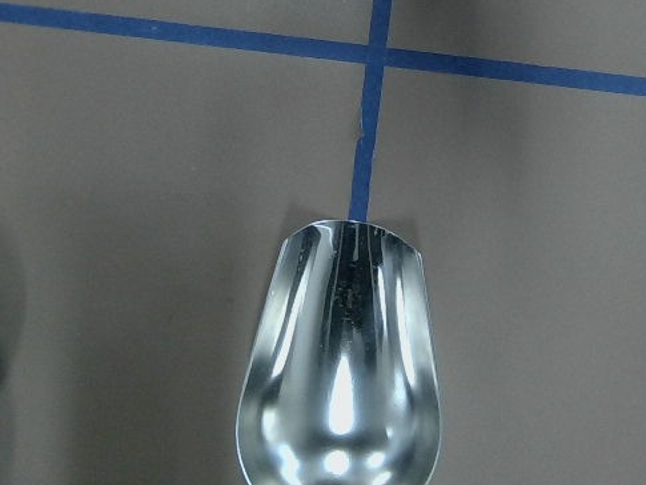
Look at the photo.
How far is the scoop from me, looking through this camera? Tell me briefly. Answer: Roughly 0.307 m.
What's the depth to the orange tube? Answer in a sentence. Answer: No orange tube in view, so I can't say.
